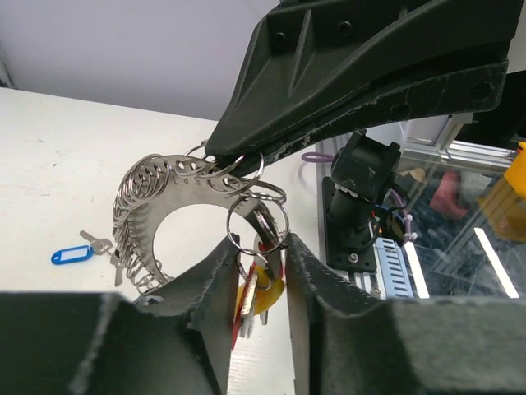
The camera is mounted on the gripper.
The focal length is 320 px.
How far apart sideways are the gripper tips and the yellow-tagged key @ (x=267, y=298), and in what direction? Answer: right by 0.2 cm
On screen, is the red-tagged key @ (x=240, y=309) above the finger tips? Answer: no
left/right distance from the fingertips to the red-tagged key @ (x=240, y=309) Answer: left by 0.9 cm
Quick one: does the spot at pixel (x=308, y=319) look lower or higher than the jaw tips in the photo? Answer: lower
